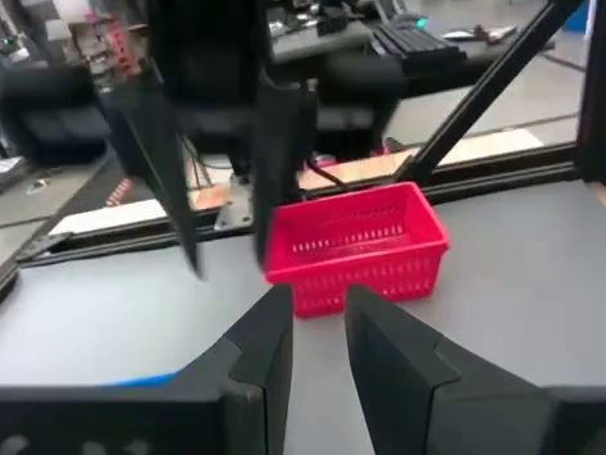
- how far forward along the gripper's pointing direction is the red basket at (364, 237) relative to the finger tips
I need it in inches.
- 12.5 inches
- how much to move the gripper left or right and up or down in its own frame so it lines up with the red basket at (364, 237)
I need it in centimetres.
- right: 7.7 centimetres, then down: 10.5 centimetres
